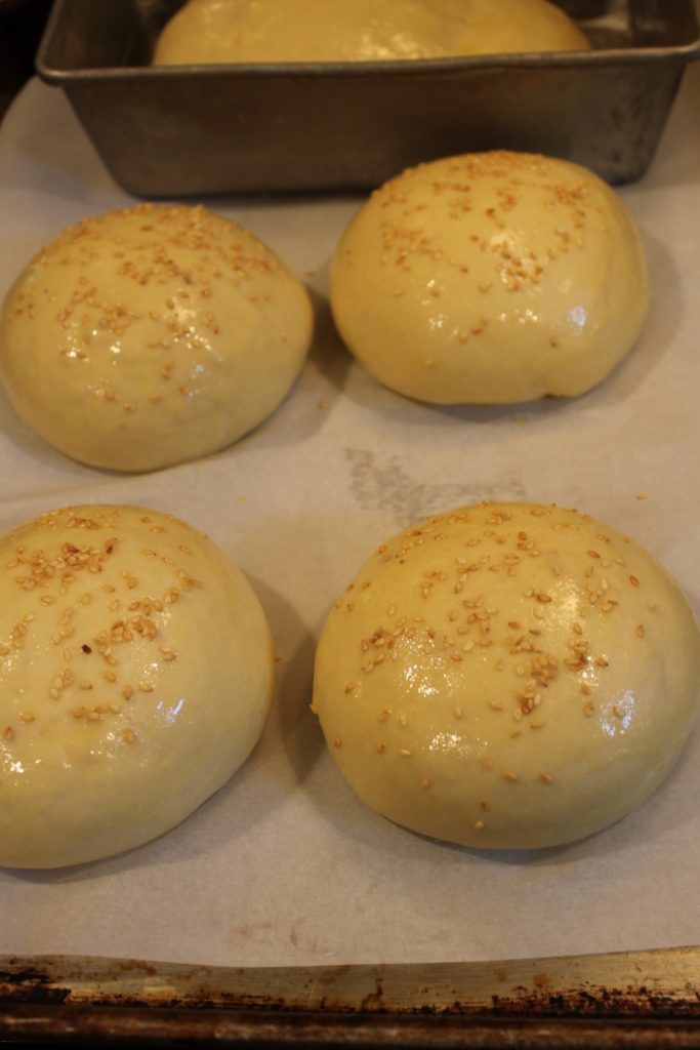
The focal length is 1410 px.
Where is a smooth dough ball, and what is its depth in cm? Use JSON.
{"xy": [491, 280], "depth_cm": 40.5}
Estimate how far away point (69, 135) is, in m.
0.50
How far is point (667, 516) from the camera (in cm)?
40.4
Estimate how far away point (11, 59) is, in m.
0.50
